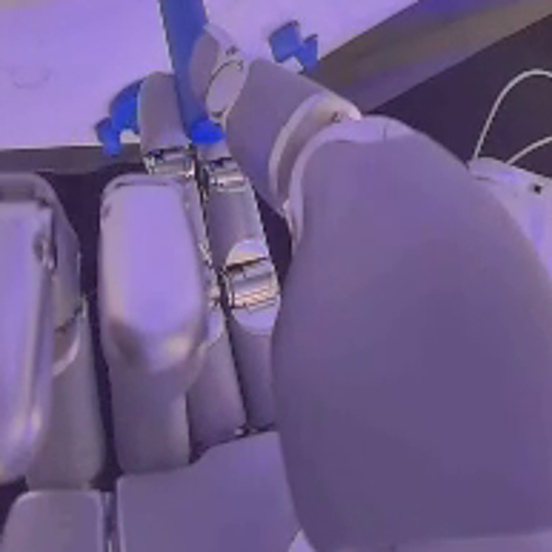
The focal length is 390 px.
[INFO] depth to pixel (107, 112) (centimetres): 28.5
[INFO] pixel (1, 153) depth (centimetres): 26.2
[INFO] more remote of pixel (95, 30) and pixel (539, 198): pixel (539, 198)
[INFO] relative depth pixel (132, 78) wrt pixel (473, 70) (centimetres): -33.9
